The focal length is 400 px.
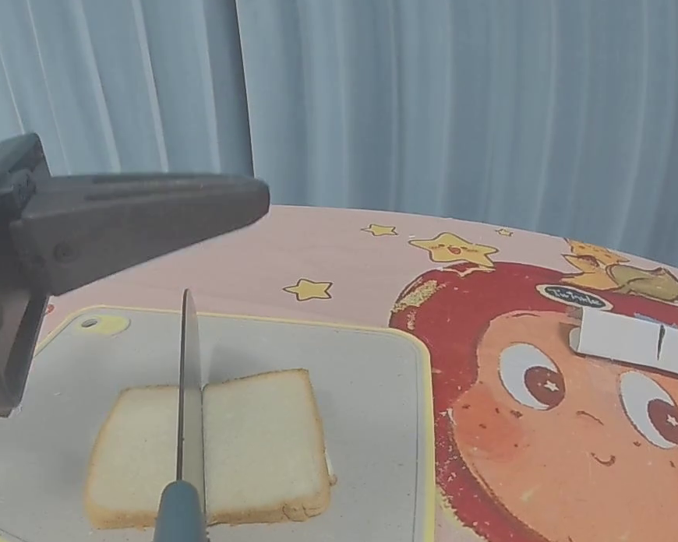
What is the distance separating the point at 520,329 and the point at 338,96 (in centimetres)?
76.0

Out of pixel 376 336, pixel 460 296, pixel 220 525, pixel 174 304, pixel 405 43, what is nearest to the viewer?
pixel 220 525

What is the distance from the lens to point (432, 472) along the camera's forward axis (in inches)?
6.47

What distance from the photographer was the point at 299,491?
135mm

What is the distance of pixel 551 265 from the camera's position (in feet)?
1.308

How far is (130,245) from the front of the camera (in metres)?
0.106

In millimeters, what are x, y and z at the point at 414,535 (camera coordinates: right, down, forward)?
(35, 94, 136)

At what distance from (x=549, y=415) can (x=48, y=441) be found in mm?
262

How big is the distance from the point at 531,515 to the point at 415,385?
85 mm

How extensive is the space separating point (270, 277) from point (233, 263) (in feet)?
0.152

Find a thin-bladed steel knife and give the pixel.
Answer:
(185, 463)

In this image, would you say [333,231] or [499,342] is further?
[333,231]

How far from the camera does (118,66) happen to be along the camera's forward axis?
1.022 metres

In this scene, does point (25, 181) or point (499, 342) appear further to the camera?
point (499, 342)

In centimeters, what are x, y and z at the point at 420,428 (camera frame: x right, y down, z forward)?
(4.1, 7.1, 18.7)

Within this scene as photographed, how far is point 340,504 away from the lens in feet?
0.472

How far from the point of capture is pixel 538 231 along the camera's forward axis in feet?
3.029

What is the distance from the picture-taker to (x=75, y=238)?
0.097 meters
